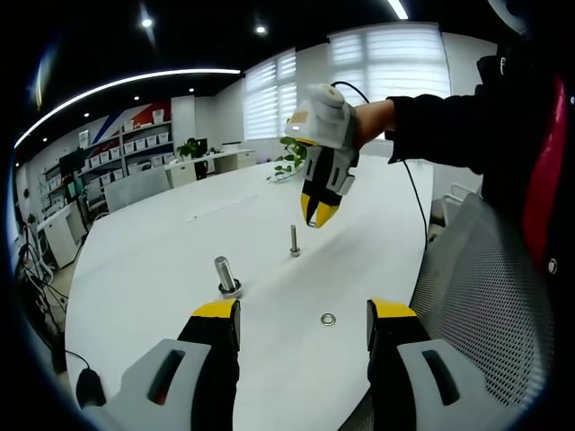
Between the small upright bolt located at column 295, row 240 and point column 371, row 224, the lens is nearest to the small upright bolt located at column 295, row 240.
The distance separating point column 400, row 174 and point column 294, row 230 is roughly thirty-eight inches.
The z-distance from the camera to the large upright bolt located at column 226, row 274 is ten inches.
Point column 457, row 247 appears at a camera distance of nine inches.
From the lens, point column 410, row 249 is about fourteen inches away.
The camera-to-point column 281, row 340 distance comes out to eight inches.
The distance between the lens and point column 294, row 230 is thirteen inches.
